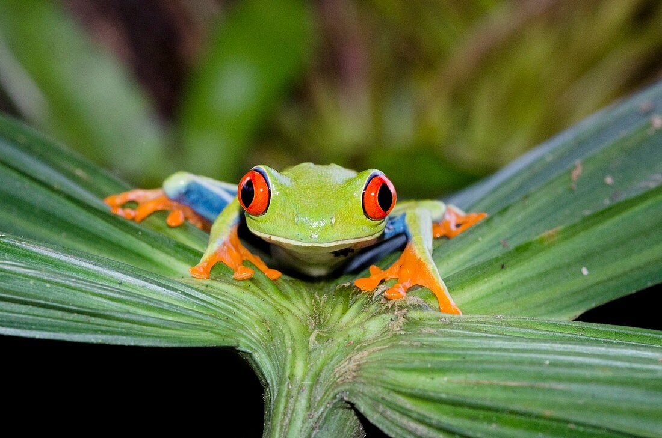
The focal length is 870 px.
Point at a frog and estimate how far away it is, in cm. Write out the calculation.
Pixel: (308, 223)
Opposite edges: (106, 197), (480, 220)
Size in pixels = sqrt((480 - 106)**2 + (220 - 197)**2) = 375 px
Real size ~ 5.5 cm
Distance = focal length * real size / size in pixels = 870 * 5.5 / 375 = 12.8 cm
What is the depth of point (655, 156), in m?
0.14
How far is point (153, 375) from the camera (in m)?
0.12
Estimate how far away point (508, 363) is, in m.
0.09
